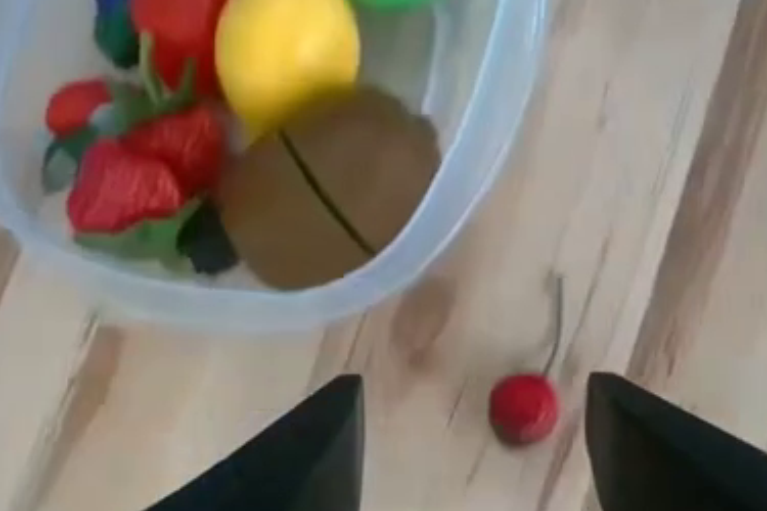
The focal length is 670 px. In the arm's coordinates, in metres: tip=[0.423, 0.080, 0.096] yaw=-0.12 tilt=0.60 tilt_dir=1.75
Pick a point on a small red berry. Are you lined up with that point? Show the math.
Small red berry: at (526, 409)
Spot straight below the gripper: (518, 416)
Error right in the picture ≈ 0.003 m
Error up in the picture ≈ 0.001 m
Picture right, in the arm's axes = (cos(yaw), sin(yaw)) = (cos(-0.12), sin(-0.12)) = (0.993, -0.120)
Picture up, in the arm's axes = (-sin(yaw), cos(yaw)) = (0.120, 0.993)
Move = error right * picture right + error up * picture up = 0.003 * (0.993, -0.120) + 0.001 * (0.120, 0.993) = (0.003, 0.001) m
Goal = tip + move = (0.423, 0.080) + (0.003, 0.001) = (0.426, 0.081) m
Distance to move = sqrt(0.003^2 + 0.001^2) = 0.003 m
Lined up (within 0.02 m)? 0.003 < 0.02, so yes
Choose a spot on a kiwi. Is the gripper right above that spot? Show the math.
Kiwi: at (318, 184)
Spot straight below the gripper: (518, 416)
Error right in the picture ≈ -0.047 m
Error up in the picture ≈ 0.058 m
Picture right, in the arm's axes = (cos(yaw), sin(yaw)) = (cos(-0.12), sin(-0.12)) = (0.993, -0.120)
Picture up, in the arm's axes = (-sin(yaw), cos(yaw)) = (0.120, 0.993)
Move = error right * picture right + error up * picture up = -0.047 * (0.993, -0.120) + 0.058 * (0.120, 0.993) = (-0.040, 0.063) m
Goal = tip + move = (0.423, 0.080) + (-0.040, 0.063) = (0.383, 0.143) m
Distance to move = sqrt((-0.040)^2 + 0.063^2) = 0.075 m
Lined up (within 0.02 m)? 0.075 >= 0.02, so no
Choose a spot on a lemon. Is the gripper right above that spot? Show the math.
Lemon: at (285, 37)
Spot straight below the gripper: (518, 416)
Error right in the picture ≈ -0.060 m
Error up in the picture ≈ 0.106 m
Picture right, in the arm's axes = (cos(yaw), sin(yaw)) = (cos(-0.12), sin(-0.12)) = (0.993, -0.120)
Picture up, in the arm's axes = (-sin(yaw), cos(yaw)) = (0.120, 0.993)
Move = error right * picture right + error up * picture up = -0.060 * (0.993, -0.120) + 0.106 * (0.120, 0.993) = (-0.047, 0.112) m
Goal = tip + move = (0.423, 0.080) + (-0.047, 0.112) = (0.376, 0.192) m
Distance to move = sqrt((-0.047)^2 + 0.112^2) = 0.121 m
Lined up (within 0.02 m)? 0.121 >= 0.02, so no
